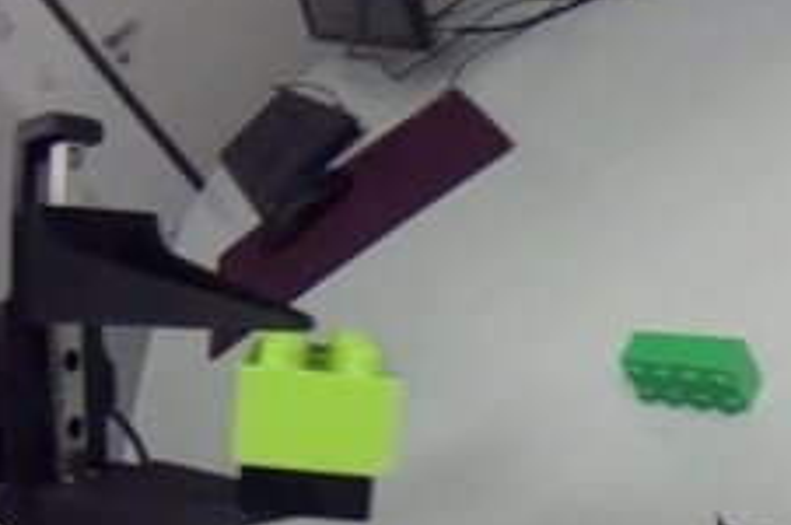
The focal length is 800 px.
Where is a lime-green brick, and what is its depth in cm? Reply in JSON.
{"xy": [316, 390], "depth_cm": 14.7}
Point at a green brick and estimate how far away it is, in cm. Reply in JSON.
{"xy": [687, 369], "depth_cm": 36.3}
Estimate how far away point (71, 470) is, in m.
0.21
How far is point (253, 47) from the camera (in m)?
2.62
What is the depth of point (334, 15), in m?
1.20
